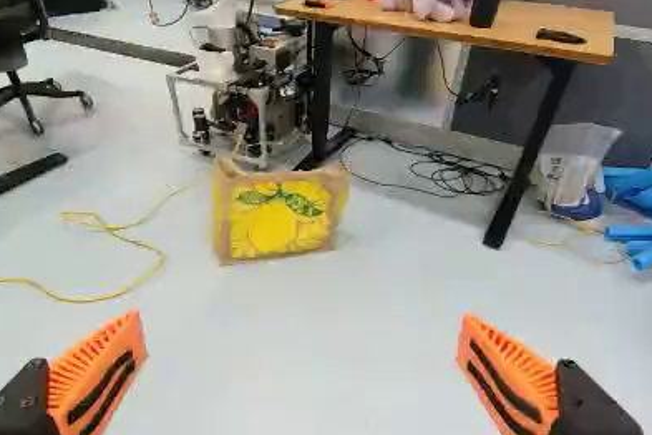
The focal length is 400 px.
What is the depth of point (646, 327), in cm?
120.7
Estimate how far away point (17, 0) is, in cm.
197.3
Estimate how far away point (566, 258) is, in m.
1.440
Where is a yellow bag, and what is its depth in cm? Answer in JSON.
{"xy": [281, 218], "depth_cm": 138.3}
